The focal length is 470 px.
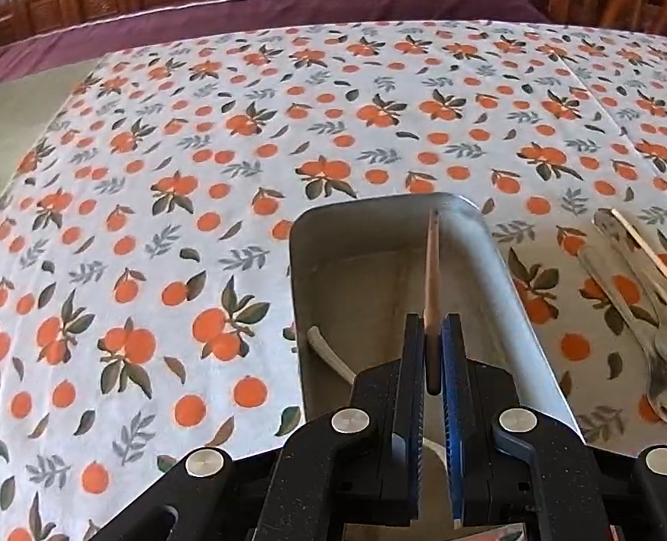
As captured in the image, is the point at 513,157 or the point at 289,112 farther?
the point at 289,112

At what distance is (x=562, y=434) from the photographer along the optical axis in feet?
0.24

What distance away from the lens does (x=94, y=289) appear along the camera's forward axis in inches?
13.44

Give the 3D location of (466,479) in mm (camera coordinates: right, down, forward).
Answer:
(21, 36, 71)

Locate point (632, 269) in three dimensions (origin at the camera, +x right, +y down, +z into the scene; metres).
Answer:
(0.227, 0.004, 0.308)

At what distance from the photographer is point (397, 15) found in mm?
933

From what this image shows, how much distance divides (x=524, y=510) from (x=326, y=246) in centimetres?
26.7

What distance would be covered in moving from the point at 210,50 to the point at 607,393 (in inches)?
25.18

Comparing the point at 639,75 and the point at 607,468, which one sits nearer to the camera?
the point at 607,468

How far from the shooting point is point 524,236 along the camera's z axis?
340mm

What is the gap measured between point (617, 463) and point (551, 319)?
0.24 meters

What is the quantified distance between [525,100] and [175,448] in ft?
1.57

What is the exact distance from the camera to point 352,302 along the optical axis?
1.033 ft

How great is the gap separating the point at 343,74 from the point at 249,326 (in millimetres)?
354

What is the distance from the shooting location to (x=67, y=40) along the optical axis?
1057mm

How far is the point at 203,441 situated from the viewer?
262mm

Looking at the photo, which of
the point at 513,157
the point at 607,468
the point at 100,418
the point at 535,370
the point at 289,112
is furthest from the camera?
the point at 289,112

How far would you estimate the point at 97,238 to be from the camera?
14.91 inches

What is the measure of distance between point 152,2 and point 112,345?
124.0cm

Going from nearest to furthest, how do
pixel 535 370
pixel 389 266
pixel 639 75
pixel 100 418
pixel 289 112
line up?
pixel 535 370 < pixel 100 418 < pixel 389 266 < pixel 289 112 < pixel 639 75

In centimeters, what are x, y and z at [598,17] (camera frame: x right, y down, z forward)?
(52.7, -51.7, 74.5)

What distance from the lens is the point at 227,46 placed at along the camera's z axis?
0.61m

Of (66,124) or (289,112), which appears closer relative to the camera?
(289,112)
